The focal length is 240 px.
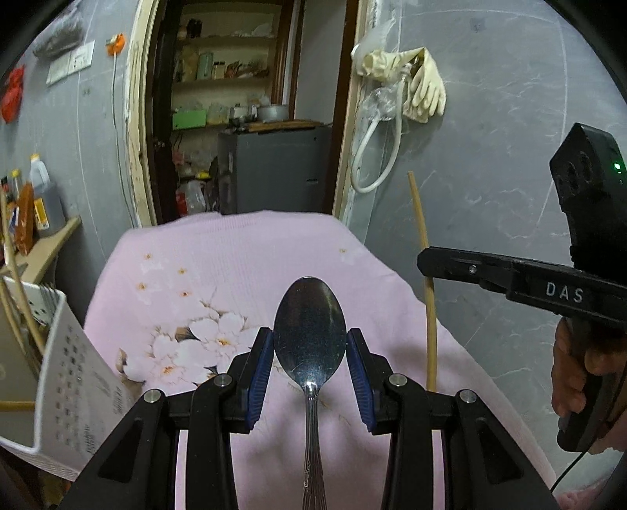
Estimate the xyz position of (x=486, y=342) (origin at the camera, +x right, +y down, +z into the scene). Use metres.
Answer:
(0.509, 0.198, 0.539)

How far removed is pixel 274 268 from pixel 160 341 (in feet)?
0.645

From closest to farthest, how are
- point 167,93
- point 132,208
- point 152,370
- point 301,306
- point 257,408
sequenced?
point 257,408 < point 301,306 < point 152,370 < point 132,208 < point 167,93

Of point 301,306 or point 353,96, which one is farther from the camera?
point 353,96

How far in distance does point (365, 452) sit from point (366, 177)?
865 millimetres

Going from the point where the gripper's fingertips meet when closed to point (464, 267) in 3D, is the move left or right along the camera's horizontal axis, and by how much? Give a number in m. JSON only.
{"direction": "right", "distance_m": 0.091}

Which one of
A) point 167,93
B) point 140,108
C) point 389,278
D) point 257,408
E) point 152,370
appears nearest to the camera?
point 257,408

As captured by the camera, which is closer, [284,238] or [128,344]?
[128,344]

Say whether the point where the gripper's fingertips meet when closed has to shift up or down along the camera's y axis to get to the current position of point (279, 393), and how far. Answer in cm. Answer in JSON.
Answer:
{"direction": "down", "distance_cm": 8.1}

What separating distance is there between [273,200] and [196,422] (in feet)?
3.816

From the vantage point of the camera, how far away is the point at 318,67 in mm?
1064

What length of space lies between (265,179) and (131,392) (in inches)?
41.18

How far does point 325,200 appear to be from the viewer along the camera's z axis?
0.986m

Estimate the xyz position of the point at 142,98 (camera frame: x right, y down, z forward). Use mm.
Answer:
(-473, -495, 415)

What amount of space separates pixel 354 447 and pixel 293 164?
114.3cm

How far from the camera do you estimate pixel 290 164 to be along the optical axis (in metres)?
1.075

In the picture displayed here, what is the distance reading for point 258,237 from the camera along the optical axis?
1.363 ft

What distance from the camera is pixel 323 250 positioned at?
1.371 feet

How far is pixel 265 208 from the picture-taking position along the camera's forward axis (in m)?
1.143

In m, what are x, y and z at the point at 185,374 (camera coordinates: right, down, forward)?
(-0.128, 0.104, 0.209)

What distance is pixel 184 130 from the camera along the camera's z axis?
1438 mm

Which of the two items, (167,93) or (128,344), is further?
(167,93)

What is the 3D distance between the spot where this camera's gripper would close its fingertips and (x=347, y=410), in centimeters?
12.5

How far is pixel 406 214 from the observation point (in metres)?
0.772

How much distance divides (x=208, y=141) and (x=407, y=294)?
1933mm

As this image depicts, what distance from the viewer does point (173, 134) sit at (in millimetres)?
1416

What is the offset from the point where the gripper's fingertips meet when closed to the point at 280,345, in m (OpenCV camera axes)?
(-0.015, 0.002, -0.011)
